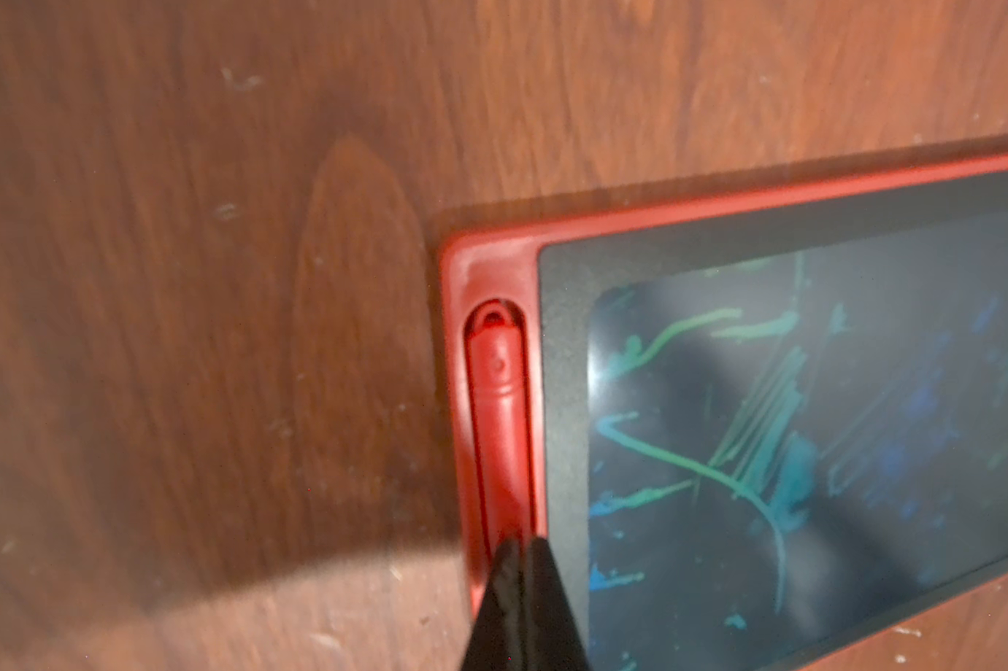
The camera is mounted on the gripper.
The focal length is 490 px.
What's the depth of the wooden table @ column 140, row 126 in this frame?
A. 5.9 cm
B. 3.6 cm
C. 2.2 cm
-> A
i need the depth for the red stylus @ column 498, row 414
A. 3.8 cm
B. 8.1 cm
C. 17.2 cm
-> B
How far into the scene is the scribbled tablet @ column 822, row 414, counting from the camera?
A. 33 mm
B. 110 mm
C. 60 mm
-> B
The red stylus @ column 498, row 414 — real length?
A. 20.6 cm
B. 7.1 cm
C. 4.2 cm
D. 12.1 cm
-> C
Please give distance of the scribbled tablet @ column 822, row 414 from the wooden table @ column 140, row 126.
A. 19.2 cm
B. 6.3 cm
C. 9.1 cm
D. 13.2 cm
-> D
